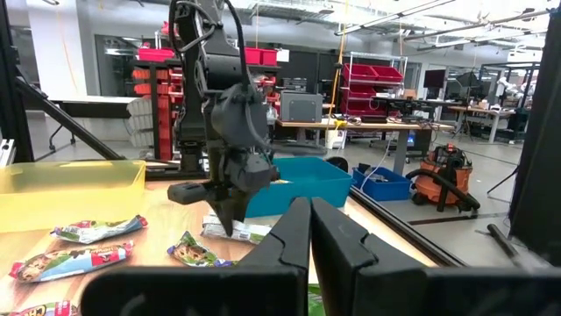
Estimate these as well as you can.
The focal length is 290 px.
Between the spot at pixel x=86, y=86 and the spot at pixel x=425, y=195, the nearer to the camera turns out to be the spot at pixel x=425, y=195.
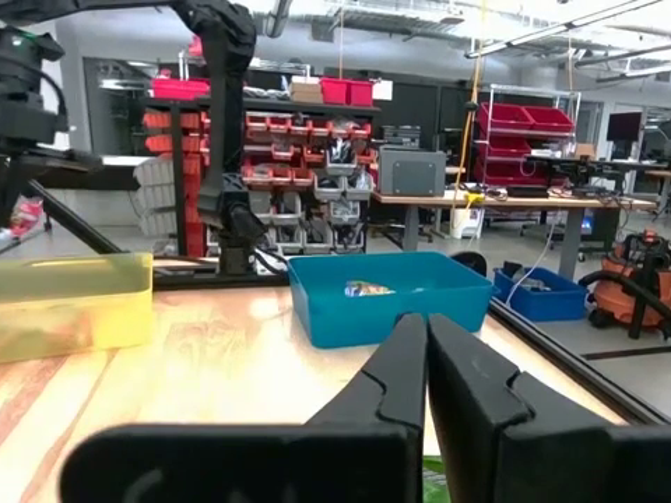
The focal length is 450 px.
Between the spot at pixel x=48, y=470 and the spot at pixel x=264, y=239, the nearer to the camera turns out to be the spot at pixel x=48, y=470.
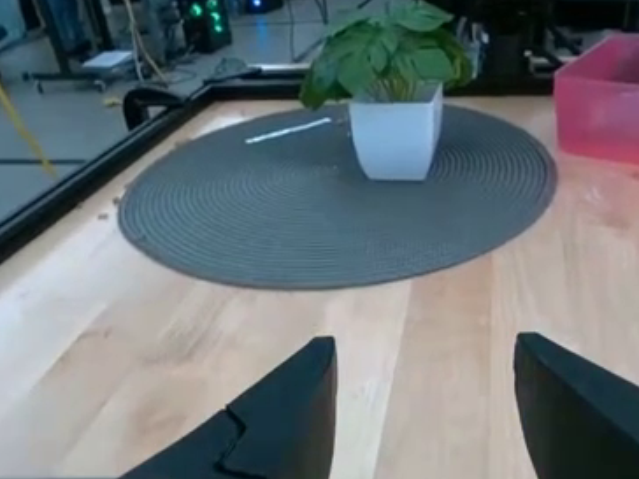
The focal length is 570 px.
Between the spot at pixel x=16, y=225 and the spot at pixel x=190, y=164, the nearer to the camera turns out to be the spot at pixel x=16, y=225.
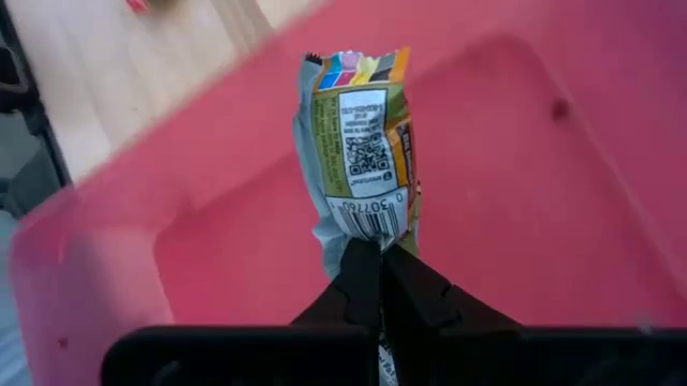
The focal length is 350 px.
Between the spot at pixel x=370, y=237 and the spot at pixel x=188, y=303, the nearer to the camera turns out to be the spot at pixel x=370, y=237.
